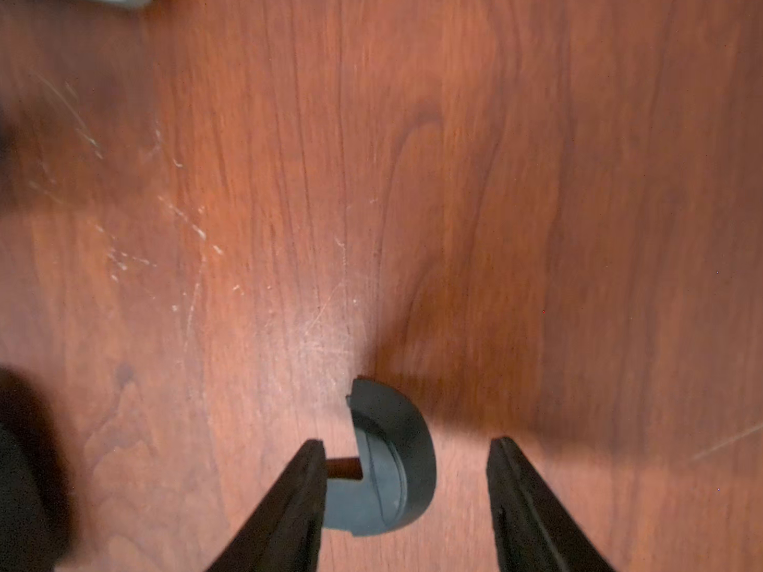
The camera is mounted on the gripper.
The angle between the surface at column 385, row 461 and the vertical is 90 deg.
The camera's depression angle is 68 deg.
